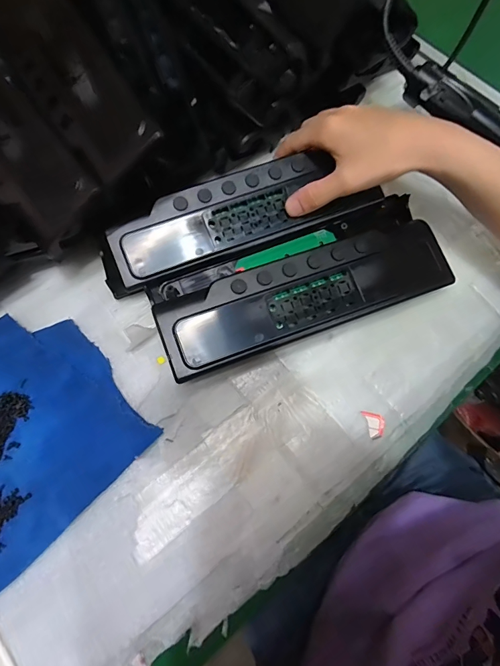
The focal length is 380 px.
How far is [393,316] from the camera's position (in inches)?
13.10

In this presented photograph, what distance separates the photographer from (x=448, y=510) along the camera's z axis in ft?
1.301

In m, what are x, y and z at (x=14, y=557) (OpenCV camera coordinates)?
(-0.165, 0.157, 0.267)

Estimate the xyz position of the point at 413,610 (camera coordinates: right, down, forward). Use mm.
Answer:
(134, 228, 314)

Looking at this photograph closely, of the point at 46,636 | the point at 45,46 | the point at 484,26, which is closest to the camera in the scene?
the point at 46,636

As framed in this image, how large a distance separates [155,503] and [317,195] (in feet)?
0.885

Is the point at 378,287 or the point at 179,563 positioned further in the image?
the point at 378,287

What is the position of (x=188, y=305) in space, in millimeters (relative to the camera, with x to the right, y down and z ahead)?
(-47, -22, 296)

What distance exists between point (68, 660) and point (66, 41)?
0.442m

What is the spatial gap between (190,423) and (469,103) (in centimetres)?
37.5

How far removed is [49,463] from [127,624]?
0.404 ft

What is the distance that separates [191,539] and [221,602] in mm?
47

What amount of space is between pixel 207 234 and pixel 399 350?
0.191m

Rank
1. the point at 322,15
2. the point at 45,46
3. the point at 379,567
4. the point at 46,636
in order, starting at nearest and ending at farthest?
the point at 46,636 < the point at 45,46 < the point at 322,15 < the point at 379,567

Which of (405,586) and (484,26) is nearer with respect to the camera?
(405,586)

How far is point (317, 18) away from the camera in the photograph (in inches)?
13.21

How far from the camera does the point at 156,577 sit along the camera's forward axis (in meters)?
0.263

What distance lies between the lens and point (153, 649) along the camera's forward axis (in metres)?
0.258

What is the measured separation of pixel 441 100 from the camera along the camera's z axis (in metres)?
0.351

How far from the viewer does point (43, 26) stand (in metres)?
0.303

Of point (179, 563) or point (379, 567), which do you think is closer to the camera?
point (179, 563)

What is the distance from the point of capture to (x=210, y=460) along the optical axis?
11.51 inches

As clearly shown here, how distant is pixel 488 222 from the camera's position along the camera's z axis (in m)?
0.307
